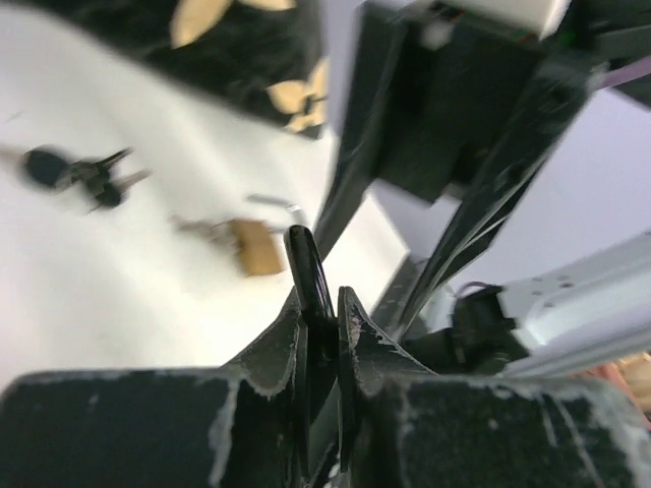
Seen from the camera, of the spot at (108, 361) and the spot at (581, 401) the further one is the spot at (108, 361).
The vector from the spot at (108, 361) to the spot at (122, 341) has a length of 1.6 centimeters.
The real-world distance between the spot at (581, 401) and the spot at (427, 23) is approximately 17.3 centimeters.
